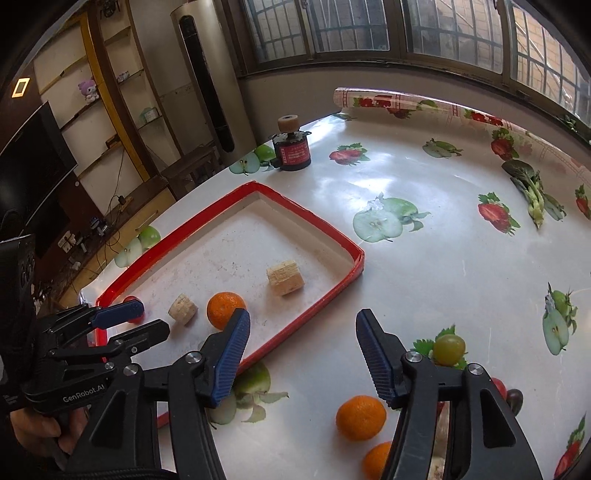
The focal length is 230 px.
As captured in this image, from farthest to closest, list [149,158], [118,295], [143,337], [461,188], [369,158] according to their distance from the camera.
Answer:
[149,158] → [369,158] → [461,188] → [118,295] → [143,337]

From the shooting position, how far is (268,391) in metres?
0.16

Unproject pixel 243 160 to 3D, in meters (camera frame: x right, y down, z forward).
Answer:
(-0.105, -0.172, 0.383)

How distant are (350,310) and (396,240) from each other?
0.10 metres

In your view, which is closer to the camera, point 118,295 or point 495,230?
point 495,230

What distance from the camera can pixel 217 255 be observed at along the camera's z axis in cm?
26.6

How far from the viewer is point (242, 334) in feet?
0.35

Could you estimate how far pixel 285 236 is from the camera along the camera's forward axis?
26.5cm

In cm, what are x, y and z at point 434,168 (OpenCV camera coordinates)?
(22.0, -14.2, 31.2)

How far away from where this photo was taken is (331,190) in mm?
312

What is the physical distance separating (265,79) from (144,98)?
1.03 meters

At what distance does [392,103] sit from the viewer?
0.37 metres

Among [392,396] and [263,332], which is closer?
[392,396]

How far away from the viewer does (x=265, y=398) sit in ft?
0.52

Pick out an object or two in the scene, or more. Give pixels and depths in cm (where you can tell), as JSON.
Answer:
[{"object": "plush toy", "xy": [88, 90]}, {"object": "counter", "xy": [424, 258], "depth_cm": 21.4}]

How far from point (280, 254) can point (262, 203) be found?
10.4cm

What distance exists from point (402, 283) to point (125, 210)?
6.423 feet

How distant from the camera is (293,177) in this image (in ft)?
1.16
